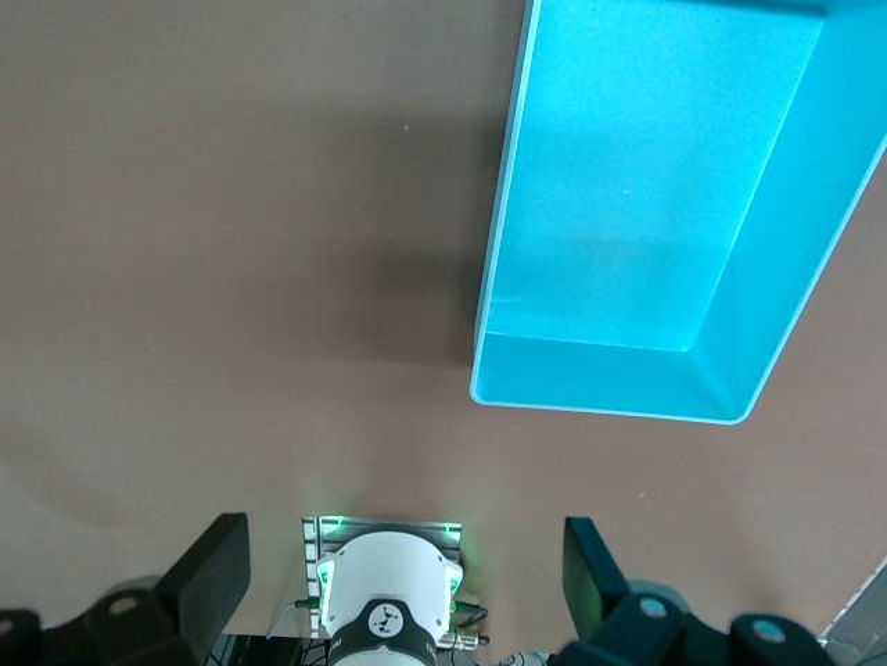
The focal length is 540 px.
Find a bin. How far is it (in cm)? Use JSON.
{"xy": [610, 382], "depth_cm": 48.2}
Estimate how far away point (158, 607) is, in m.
0.110
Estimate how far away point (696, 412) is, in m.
0.458
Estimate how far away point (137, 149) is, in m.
0.431
